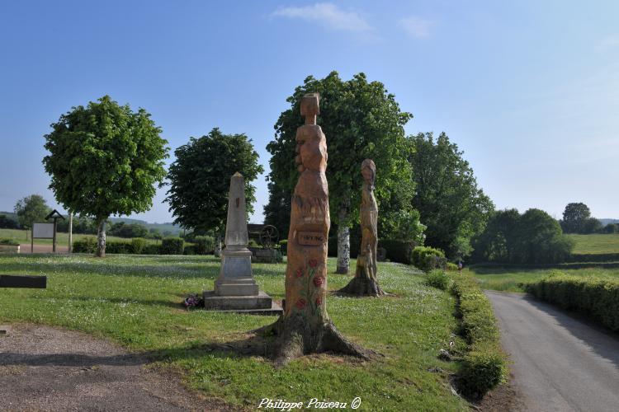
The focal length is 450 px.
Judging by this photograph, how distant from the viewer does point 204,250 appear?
42.6 m

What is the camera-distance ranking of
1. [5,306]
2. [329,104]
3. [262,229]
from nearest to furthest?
[5,306] < [329,104] < [262,229]

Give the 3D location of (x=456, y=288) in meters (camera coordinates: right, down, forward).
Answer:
(6.05, 3.40, 18.59)

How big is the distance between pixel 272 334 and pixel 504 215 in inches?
2421

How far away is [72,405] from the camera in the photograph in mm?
5555

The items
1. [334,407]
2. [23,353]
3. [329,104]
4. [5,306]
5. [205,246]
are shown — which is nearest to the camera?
[334,407]

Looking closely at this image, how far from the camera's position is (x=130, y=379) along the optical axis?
6.48 m

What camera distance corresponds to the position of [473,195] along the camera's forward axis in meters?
49.8

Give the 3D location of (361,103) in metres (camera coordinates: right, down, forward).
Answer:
(2.58, -5.15, 22.69)

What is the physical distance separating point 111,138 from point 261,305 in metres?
18.0

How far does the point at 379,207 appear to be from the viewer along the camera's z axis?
1195 inches

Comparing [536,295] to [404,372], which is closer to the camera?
[404,372]

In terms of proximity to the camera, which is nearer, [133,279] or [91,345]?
[91,345]

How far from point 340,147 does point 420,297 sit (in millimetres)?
8708

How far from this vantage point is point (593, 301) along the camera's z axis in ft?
59.2

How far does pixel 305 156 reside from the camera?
8.12 m

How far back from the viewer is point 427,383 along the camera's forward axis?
294 inches

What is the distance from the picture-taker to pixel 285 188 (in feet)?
81.5

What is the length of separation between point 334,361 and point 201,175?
83.5 ft

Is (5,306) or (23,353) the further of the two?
(5,306)

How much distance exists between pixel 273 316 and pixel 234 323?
184cm

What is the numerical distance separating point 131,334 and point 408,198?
3474 centimetres

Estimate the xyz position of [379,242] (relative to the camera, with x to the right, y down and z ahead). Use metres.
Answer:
(6.32, 3.33, 41.06)
